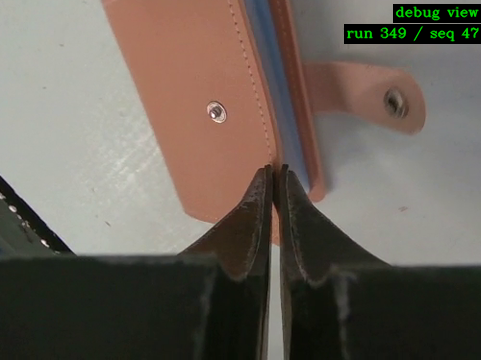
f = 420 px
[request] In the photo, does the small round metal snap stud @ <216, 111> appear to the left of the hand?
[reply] yes
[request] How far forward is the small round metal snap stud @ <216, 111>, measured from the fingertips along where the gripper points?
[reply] 2.3 centimeters
